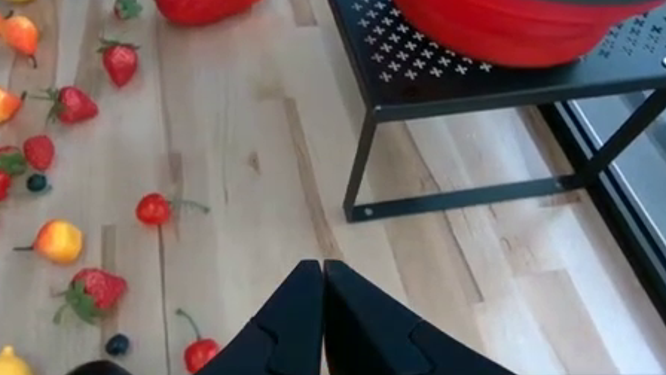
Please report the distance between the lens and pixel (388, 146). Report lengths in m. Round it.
~0.43 m

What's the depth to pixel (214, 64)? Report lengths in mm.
~465 mm

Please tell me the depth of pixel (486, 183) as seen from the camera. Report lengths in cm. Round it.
~43 cm

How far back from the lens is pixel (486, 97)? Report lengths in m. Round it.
~0.29 m

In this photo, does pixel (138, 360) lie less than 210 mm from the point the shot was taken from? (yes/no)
no

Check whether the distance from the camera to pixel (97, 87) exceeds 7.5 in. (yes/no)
yes

